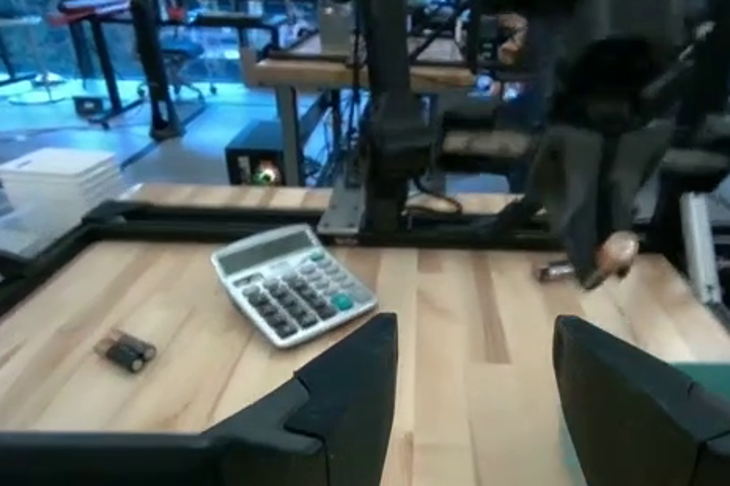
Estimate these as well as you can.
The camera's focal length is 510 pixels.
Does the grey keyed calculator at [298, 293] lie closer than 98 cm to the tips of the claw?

yes

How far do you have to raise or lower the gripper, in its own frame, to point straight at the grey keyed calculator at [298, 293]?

16.2 cm down

